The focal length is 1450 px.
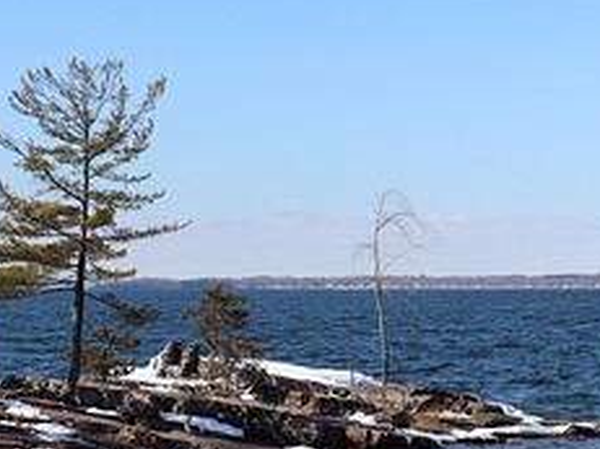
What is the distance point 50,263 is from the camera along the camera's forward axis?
44.5 meters

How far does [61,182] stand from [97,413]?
8.35 meters

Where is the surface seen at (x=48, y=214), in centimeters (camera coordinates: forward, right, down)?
(4442, -781, -32)

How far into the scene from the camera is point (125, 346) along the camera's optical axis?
46509mm

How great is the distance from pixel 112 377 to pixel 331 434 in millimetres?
12147

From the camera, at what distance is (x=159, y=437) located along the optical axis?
1508 inches

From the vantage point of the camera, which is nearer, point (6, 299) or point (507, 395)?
point (6, 299)

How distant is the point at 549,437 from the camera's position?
4519 cm

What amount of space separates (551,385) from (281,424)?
87.5ft

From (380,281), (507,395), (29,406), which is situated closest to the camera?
(29,406)

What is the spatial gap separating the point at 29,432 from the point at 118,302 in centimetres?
885

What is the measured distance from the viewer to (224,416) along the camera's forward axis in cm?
4231

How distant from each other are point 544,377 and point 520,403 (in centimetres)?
1263

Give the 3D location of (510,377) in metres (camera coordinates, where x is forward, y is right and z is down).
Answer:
(69.65, 9.93, 7.29)

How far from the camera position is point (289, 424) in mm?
41469

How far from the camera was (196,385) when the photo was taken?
4864 centimetres

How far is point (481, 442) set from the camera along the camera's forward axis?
44.0 meters

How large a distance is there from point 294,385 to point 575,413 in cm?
1054

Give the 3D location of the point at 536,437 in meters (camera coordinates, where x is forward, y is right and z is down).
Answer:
(45.22, 7.24, 6.57)

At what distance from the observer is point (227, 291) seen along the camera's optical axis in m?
46.1

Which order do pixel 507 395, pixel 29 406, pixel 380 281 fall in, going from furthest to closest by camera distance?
pixel 507 395 → pixel 380 281 → pixel 29 406

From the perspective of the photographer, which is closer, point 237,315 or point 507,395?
point 237,315

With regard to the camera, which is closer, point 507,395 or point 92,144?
point 92,144
